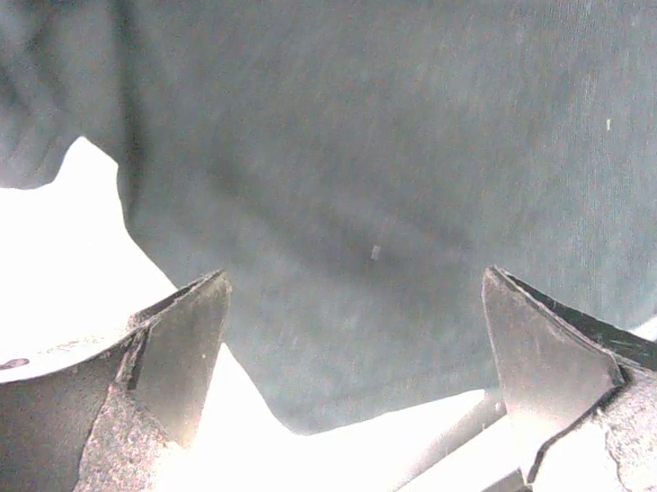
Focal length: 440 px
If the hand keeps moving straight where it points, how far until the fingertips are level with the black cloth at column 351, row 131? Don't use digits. three centimetres
